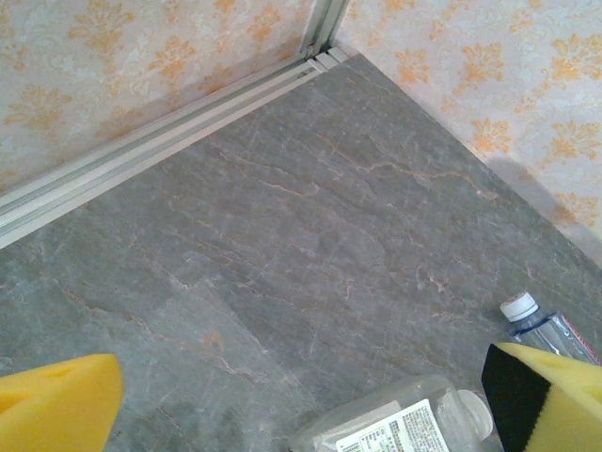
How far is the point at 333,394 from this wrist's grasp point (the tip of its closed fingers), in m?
0.255

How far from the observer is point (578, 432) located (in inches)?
2.44

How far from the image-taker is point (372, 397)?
0.308 metres

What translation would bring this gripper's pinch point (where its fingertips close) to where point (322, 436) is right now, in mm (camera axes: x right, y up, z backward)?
(17, -112, -165)

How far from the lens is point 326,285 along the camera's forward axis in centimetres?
36.6

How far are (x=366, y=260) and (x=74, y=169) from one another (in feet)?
1.023

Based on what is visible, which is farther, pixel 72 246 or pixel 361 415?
pixel 72 246

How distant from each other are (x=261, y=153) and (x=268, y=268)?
136 mm

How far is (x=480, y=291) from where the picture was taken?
0.416 m

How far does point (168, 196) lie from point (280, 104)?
18.8cm

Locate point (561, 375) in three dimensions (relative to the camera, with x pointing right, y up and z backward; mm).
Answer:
(51, -28, -70)

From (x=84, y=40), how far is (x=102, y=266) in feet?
0.631

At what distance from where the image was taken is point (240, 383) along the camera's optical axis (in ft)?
0.997

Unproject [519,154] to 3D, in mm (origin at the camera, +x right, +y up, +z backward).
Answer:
(293, 94, -482)

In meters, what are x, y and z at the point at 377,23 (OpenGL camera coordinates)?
(0.113, 0.284, -0.512)

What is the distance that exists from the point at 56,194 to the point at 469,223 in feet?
1.486

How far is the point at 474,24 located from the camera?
434mm

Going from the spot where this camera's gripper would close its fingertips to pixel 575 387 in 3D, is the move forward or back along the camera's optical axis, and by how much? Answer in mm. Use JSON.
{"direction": "back", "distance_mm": 28}

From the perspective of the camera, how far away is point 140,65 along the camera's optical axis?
1.232 ft

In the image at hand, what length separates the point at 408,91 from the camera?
53.7 centimetres

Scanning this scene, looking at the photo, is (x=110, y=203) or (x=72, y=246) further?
(x=110, y=203)

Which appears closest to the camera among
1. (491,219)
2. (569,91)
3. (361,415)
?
(361,415)

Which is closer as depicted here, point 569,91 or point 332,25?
point 569,91

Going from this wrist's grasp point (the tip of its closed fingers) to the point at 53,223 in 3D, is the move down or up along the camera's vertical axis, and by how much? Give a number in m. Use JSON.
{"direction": "up", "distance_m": 0.037}

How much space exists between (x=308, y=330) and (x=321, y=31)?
1.444ft

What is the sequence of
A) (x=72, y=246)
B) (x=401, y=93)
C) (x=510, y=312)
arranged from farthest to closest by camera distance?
(x=401, y=93) > (x=510, y=312) > (x=72, y=246)

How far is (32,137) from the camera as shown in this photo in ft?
1.129
